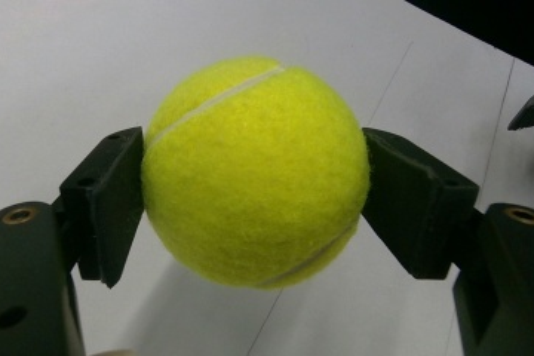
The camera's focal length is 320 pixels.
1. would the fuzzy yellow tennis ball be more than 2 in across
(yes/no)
yes
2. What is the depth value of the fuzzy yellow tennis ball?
3.1 in
